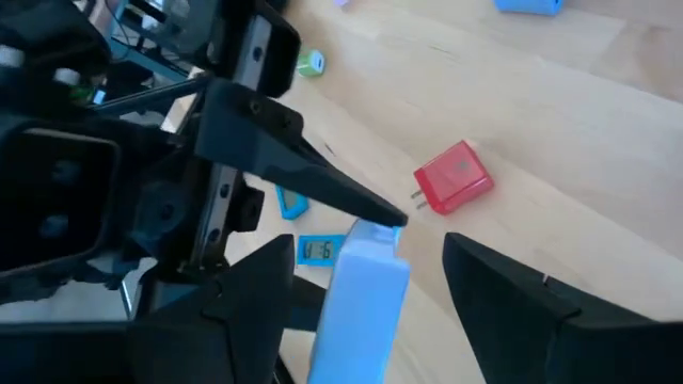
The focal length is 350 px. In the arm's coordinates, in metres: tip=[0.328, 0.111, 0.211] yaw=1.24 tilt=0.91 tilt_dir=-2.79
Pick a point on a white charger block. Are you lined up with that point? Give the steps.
White charger block: pixel (370, 275)
Where the gripper would land if lowered straight down: (373, 248)
Gap right in the picture ≈ 0.018 m
Gap up in the picture ≈ -0.011 m
Picture right, in the arm's axes = (cos(yaw), sin(yaw)) = (cos(1.24), sin(1.24)) = (0.325, 0.946)
Picture up, in the arm's axes = (-sin(yaw), cos(yaw)) = (-0.946, 0.325)
Move = gap right × picture right + gap up × picture up = 0.018 × (0.325, 0.946) + (-0.011) × (-0.946, 0.325) = (0.016, 0.013) m
Target = tip + move = (0.328, 0.111) + (0.016, 0.013) = (0.344, 0.124) m
Length of the move = √(0.016² + 0.013²) = 0.021 m
Lined up (within 0.02 m)? 0.021 ≥ 0.02, so no
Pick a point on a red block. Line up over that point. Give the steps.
Red block: pixel (454, 177)
Where the gripper would land if lowered straight down: (373, 248)
Gap right in the picture ≈ -0.044 m, ignoring height (the point only appears right of the landing spot because of the viewpoint)
Gap up in the picture ≈ 0.086 m
Picture right, in the arm's axes = (cos(yaw), sin(yaw)) = (cos(1.24), sin(1.24)) = (0.325, 0.946)
Picture up, in the arm's axes = (-sin(yaw), cos(yaw)) = (-0.946, 0.325)
Move = gap right × picture right + gap up × picture up = -0.044 × (0.325, 0.946) + 0.086 × (-0.946, 0.325) = (-0.096, -0.014) m
Target = tip + move = (0.328, 0.111) + (-0.096, -0.014) = (0.232, 0.097) m
Length of the move = √((-0.096)² + (-0.014)²) = 0.097 m
Lined up to begin with (within 0.02 m)? 0.097 ≥ 0.02, so no
